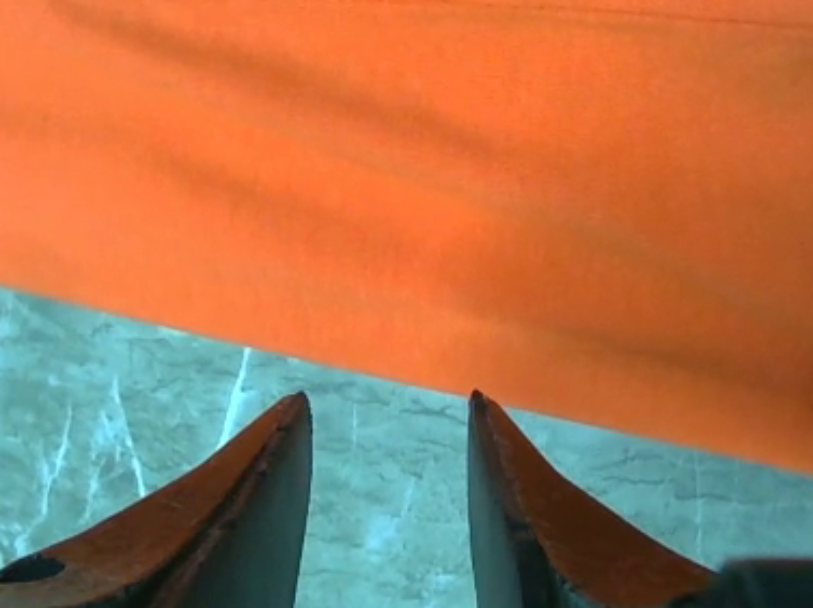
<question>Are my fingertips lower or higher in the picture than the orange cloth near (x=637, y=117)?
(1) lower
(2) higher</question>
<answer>1</answer>
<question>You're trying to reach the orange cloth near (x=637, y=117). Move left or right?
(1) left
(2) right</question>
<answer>2</answer>
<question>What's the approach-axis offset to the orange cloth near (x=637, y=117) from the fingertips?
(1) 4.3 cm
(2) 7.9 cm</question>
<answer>1</answer>
